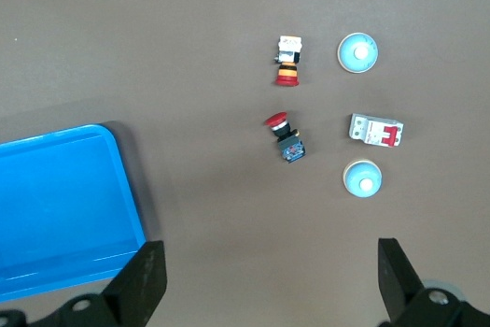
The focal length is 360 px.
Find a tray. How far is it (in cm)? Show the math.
Location: (67, 225)
Opposite edges: (39, 135), (73, 285)
Apparent size = √((73 − 39)² + (285 − 135)²) = 154 px
Actual size ≈ 26.4 cm
Depth = focal length × actual size ÷ apparent size = 360 × 26.4 ÷ 154 = 61.7 cm
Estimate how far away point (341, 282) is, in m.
0.655
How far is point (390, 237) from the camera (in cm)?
64.3
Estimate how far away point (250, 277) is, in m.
0.651
